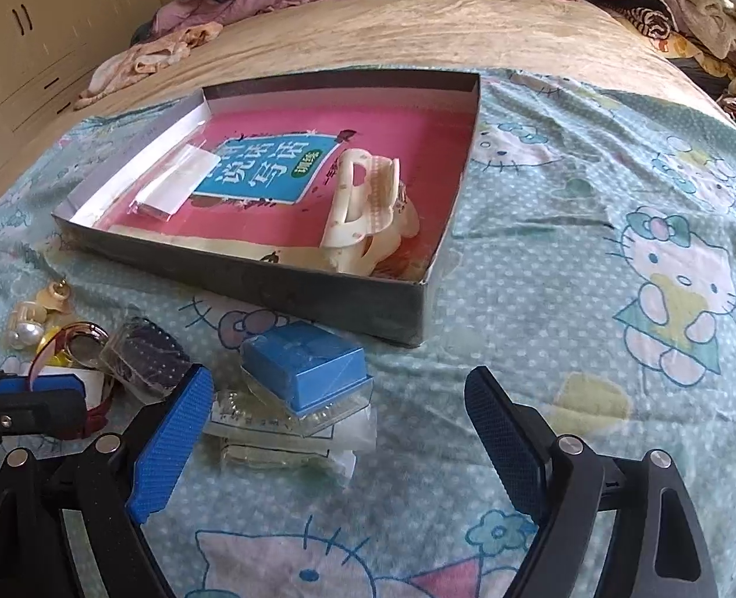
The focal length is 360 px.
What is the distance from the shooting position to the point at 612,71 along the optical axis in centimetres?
34.1

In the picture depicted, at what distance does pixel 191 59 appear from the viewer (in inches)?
26.45

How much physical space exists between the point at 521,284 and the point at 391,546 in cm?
12.4

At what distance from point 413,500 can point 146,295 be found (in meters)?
0.172

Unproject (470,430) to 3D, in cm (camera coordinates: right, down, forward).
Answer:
(3.9, 4.9, 12.4)

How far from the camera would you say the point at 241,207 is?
217 millimetres

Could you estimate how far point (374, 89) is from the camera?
0.892 feet

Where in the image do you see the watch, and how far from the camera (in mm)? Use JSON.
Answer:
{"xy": [84, 342], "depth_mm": 167}

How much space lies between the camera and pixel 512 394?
127mm

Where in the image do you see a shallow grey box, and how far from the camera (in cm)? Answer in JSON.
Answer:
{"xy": [249, 278], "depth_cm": 14.5}

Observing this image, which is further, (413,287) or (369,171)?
(369,171)

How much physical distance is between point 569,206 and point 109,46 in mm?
2834

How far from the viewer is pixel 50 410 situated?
0.099 meters

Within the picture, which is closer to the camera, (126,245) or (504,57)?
(126,245)

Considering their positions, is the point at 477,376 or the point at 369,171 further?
the point at 369,171

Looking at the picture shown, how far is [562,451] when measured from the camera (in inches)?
2.75

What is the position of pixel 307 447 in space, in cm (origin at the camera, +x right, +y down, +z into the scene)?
(-2.1, 5.4, 12.0)

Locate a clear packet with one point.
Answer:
[174, 180]

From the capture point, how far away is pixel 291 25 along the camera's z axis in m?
0.691

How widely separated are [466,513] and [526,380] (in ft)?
0.182
